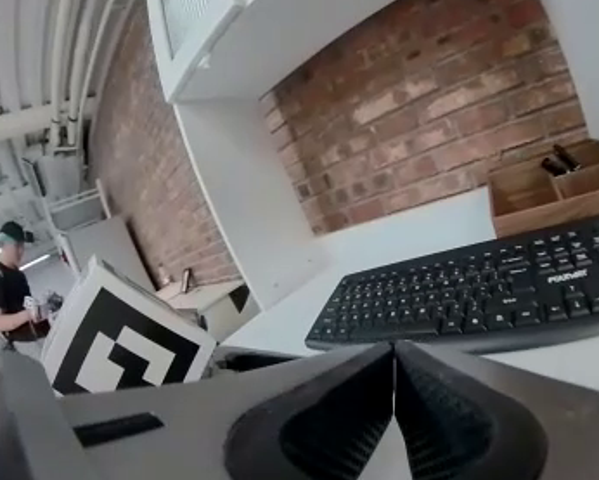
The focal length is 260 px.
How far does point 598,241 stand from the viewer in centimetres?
14.4

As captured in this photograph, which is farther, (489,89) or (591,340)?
(489,89)

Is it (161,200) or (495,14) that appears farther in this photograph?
(161,200)

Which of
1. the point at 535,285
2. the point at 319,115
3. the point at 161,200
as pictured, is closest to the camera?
the point at 535,285

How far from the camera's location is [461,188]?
19.26 inches

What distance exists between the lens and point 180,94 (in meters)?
0.534

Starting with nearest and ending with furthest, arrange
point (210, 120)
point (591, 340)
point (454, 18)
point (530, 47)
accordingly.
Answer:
point (591, 340) → point (530, 47) → point (454, 18) → point (210, 120)

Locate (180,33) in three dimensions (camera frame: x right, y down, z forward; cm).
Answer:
(-26.9, -39.4, 45.0)

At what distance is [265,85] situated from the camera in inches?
24.93

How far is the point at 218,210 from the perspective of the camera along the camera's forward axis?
1.928 ft

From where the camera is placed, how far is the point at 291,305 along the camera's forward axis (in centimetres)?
55.7

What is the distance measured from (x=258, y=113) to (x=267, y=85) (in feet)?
0.268

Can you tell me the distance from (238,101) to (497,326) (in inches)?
28.87

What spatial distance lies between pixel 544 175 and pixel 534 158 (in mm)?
34

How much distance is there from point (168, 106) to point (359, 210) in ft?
3.670

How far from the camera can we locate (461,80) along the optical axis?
400mm

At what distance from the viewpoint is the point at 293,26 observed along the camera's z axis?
1.352 feet

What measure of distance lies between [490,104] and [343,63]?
1.220 ft

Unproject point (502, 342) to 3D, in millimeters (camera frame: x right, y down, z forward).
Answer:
(165, 95, 170)

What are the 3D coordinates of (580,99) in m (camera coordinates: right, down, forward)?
(0.422, -0.224, 0.212)

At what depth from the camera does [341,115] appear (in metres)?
0.623

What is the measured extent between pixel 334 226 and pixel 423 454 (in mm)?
723

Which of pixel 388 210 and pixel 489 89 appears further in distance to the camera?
pixel 388 210
